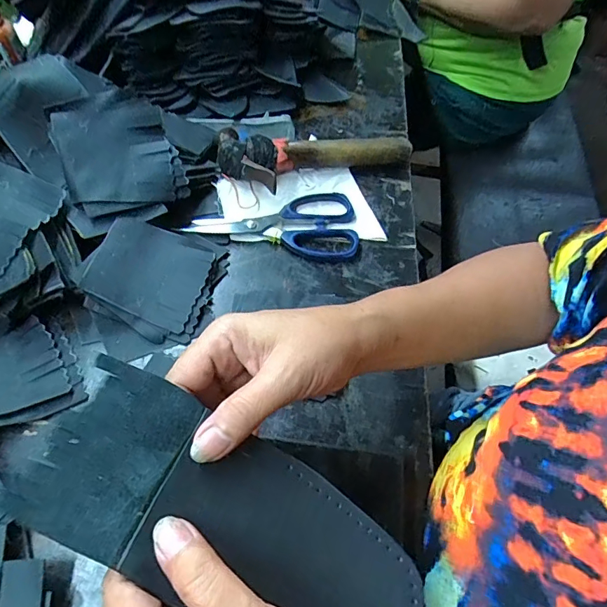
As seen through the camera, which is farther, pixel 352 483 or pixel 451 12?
pixel 451 12

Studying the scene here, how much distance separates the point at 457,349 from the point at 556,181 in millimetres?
679

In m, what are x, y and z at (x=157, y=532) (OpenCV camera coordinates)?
(-0.067, 0.104, 0.199)

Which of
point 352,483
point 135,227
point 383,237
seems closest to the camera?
point 352,483

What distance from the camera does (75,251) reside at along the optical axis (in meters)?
0.393

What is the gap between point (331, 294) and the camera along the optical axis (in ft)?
1.383

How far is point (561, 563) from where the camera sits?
0.647ft

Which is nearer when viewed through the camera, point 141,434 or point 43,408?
point 141,434

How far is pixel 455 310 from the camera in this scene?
308 mm

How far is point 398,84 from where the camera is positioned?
603mm

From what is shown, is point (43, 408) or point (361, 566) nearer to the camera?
point (361, 566)

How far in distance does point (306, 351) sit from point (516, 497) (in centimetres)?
13.1

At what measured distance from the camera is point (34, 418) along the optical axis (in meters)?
0.349

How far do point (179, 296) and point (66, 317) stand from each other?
0.104 m

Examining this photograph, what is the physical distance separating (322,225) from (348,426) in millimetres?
211

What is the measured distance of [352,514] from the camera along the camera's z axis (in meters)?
0.245

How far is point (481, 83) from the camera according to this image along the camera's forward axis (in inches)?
31.85

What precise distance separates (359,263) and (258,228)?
110mm

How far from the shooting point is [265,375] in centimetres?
23.2

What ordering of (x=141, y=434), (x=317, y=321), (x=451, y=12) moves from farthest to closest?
(x=451, y=12), (x=317, y=321), (x=141, y=434)

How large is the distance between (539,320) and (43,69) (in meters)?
0.476

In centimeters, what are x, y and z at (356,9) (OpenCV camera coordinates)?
(8.3, -46.1, 68.4)

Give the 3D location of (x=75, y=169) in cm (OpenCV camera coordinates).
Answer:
(-20.7, -12.2, 39.5)
